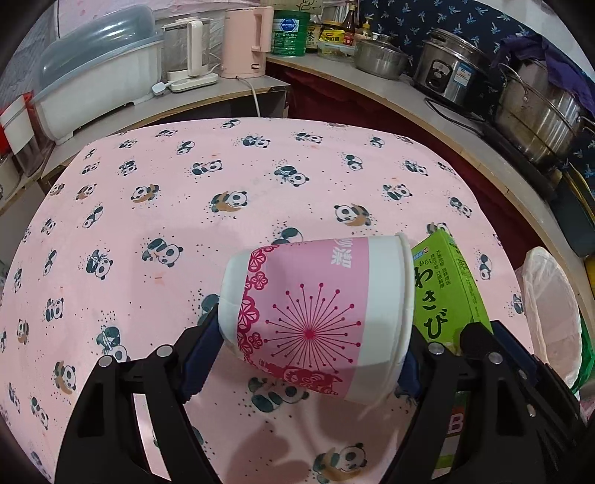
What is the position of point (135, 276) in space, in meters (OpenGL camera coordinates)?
(-0.131, -0.028, -0.149)

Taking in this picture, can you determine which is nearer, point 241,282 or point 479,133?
point 241,282

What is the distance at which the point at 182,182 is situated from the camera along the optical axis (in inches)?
8.54

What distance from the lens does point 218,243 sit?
0.581 ft

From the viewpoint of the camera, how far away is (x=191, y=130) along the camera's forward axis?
0.289 m

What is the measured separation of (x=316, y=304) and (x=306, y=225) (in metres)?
0.117

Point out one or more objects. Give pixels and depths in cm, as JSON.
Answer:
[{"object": "pink-and-white paper cup", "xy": [315, 317], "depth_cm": 8.7}, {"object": "panda tablecloth", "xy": [223, 179], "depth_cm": 22.5}]

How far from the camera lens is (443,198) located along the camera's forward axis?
0.247m

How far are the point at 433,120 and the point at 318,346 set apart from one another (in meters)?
0.491

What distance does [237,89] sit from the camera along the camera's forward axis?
47.9 cm

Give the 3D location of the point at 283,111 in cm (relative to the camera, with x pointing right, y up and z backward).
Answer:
(-4.3, 38.5, -60.1)

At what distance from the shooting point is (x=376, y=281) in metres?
0.085

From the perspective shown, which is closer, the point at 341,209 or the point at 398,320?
the point at 398,320

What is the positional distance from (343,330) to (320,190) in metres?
0.169

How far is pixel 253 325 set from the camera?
94mm

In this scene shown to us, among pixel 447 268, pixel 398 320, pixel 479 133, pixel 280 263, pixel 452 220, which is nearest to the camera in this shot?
pixel 398 320

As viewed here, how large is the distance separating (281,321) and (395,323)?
4.6 centimetres

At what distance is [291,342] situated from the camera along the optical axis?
0.088 m
